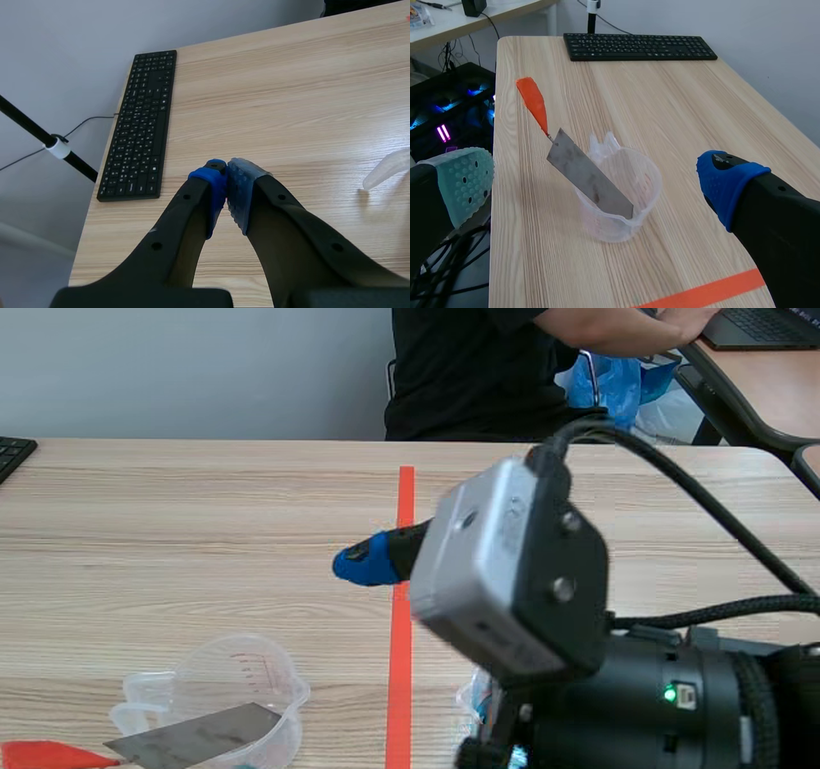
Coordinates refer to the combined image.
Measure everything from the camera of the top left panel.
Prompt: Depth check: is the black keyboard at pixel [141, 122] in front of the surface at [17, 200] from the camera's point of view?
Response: Yes

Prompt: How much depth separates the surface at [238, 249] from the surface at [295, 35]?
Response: The surface at [295, 35] is farther by 22.4cm.

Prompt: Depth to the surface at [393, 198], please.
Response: I'd say 34.2cm.

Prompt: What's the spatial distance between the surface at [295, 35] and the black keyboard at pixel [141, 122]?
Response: Around 40.4cm.

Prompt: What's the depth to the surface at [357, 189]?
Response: 35.9cm.

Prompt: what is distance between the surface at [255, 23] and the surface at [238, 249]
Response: About 87.4cm, straight-line.

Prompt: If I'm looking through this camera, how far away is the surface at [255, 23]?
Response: It's 93.8cm away.

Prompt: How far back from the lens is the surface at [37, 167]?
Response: It's about 62.5cm away.

